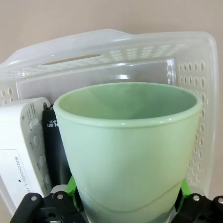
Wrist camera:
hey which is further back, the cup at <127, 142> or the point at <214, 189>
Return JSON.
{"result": "point at <214, 189>"}
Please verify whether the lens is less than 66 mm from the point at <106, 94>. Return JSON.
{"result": false}
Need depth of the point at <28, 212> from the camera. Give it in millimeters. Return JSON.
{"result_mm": 80}
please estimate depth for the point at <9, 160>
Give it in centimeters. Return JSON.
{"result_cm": 14.1}
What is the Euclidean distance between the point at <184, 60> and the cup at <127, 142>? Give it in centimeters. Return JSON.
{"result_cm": 11.6}
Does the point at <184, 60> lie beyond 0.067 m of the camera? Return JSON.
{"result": true}
